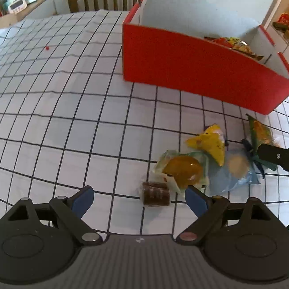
### What's the straight distance from the surface at (146, 117) over to the white black-gridded tablecloth @ (52, 111)? Round it.
roughly 0.14m

### How far is the white black-gridded tablecloth @ (52, 111) from me, looking through this camera? Round it.
roughly 0.23m

### What's the camera depth reading for the surface at (17, 81)? Round it.
roughly 0.25m

### Distance of the surface at (101, 53) from the lens? Round it.
roughly 0.28m

### Which object has the greater depth, the surface at (165, 99) or the surface at (125, 224)?
the surface at (165, 99)

### How far away does the surface at (146, 117) sit from the point where this was shot? Round it.
roughly 0.23m

### Which is farther from the spot the photo was taken from, the surface at (257, 156) or the surface at (158, 18)?
the surface at (158, 18)

